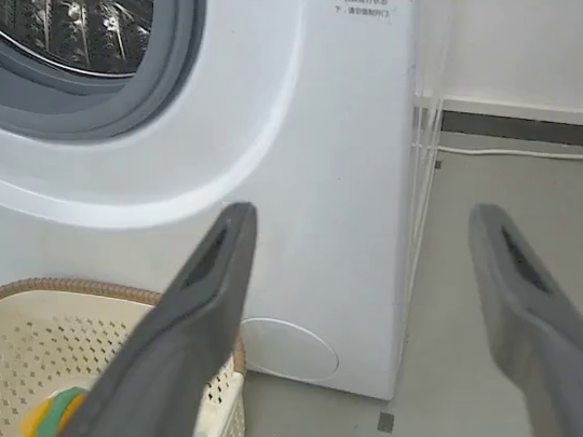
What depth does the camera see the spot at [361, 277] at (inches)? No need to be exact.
17 inches
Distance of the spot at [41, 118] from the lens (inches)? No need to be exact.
18 inches
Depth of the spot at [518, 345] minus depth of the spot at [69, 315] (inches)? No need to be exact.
-20 inches
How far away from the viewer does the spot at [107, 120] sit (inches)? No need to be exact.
16 inches
